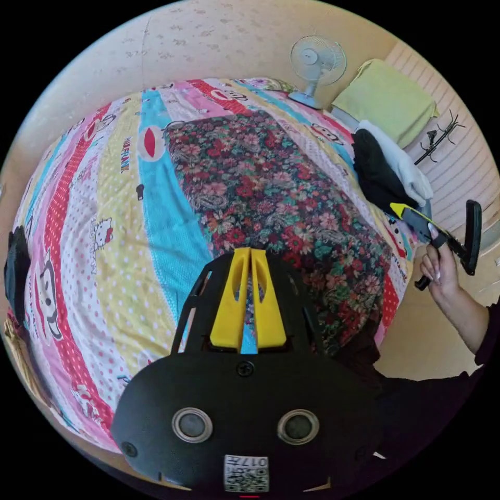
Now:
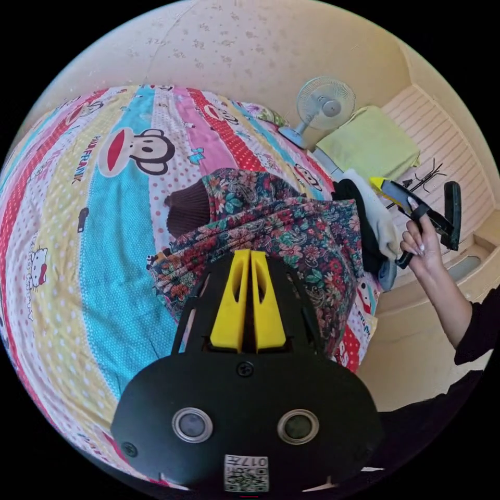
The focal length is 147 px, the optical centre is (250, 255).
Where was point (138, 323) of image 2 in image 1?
[196, 248]
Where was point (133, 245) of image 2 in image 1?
[186, 199]
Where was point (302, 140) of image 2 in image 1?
[315, 101]
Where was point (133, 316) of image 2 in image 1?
[192, 243]
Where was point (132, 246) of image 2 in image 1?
[186, 200]
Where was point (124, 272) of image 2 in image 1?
[182, 217]
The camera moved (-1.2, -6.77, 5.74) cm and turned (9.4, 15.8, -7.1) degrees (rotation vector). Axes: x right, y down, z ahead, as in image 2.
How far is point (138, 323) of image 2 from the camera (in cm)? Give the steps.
Match in image 1: (196, 248)
Lens distortion: too large to triangulate
Estimated depth ~ 12.7 cm
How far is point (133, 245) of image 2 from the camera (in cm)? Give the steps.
Match in image 1: (186, 199)
Lens distortion: too large to triangulate
Estimated depth ~ 16.0 cm
